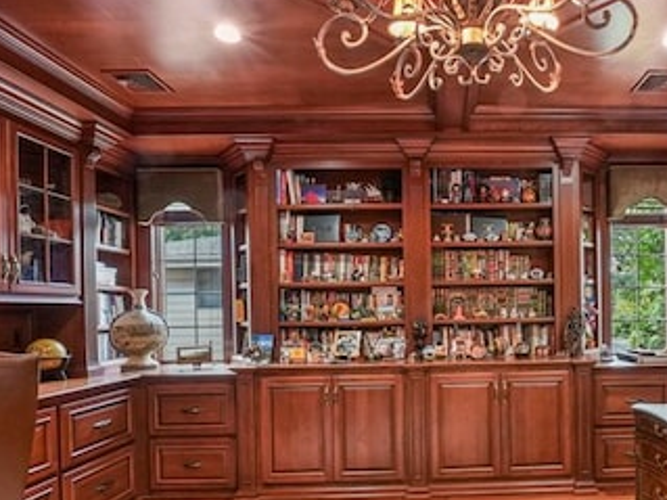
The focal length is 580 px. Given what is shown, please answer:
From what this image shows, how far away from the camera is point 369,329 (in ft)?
14.4

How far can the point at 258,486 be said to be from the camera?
3963 mm

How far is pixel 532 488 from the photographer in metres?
3.66

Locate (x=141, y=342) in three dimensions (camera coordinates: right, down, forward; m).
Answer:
(-1.32, 0.68, 4.43)

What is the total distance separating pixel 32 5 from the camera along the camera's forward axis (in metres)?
3.10

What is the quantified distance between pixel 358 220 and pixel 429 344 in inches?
44.9

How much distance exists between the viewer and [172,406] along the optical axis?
416 cm

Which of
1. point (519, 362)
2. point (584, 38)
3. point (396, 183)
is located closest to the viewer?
point (584, 38)

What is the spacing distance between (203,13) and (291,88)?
0.95m

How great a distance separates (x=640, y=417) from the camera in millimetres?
2572

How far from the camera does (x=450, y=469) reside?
3.78 m

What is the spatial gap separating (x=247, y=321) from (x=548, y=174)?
2.55m

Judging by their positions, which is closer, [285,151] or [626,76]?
[626,76]

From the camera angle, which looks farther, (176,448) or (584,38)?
(176,448)

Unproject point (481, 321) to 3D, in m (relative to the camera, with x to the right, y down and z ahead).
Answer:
(1.10, 0.53, 4.13)

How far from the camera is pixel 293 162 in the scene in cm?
441

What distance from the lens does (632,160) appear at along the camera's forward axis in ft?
14.5

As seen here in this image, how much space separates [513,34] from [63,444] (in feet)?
10.2

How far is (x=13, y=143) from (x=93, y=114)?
536 millimetres

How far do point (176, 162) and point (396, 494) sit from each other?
3.05 m

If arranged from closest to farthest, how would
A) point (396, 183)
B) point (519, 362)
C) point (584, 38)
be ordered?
point (584, 38), point (519, 362), point (396, 183)

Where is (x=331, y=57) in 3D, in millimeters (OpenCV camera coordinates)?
(25, -1057, 3457)

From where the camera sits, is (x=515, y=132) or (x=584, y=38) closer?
(x=584, y=38)
